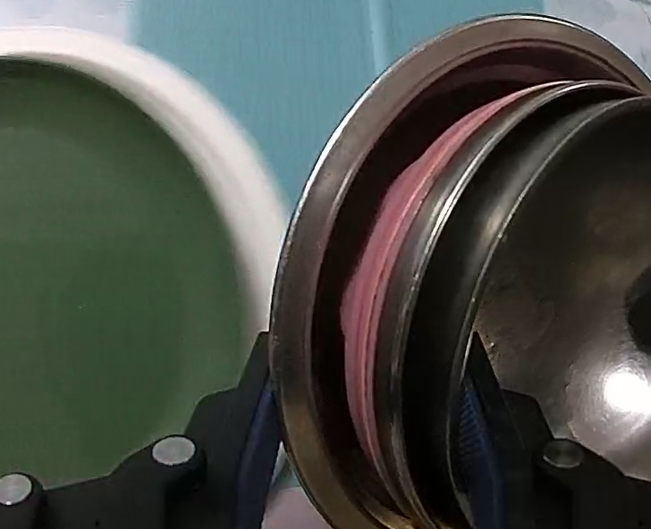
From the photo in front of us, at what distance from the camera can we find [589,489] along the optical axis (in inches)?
2.71

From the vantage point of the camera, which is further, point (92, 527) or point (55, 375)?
point (55, 375)

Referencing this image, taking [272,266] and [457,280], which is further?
[272,266]

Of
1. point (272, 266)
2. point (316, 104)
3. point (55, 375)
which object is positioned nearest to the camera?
point (55, 375)

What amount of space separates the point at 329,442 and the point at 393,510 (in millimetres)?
23

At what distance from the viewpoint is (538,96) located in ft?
0.329

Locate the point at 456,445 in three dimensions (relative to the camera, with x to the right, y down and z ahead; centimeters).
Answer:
(2.3, 3.2, 9.2)

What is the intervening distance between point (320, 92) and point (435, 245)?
6.50 inches

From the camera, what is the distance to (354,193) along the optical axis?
0.103 meters

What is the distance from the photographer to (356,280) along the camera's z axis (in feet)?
0.329

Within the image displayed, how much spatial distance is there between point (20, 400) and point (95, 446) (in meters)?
0.030

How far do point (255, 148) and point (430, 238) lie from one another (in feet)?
0.492

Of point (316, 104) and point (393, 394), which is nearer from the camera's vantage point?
point (393, 394)

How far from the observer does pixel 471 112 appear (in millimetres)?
116

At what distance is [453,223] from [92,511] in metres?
0.075

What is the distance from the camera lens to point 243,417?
0.294 ft

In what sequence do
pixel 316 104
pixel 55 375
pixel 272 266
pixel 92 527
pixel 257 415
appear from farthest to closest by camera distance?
pixel 316 104, pixel 272 266, pixel 55 375, pixel 257 415, pixel 92 527

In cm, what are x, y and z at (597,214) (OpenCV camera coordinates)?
(7.7, -1.3, 14.3)

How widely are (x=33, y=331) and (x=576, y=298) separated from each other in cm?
17.4

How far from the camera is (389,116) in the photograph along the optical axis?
10.3 cm

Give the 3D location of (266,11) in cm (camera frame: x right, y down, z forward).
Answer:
(-2.8, -11.6, 23.3)

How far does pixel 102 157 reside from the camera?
0.177 m

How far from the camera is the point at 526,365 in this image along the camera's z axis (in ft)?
0.485
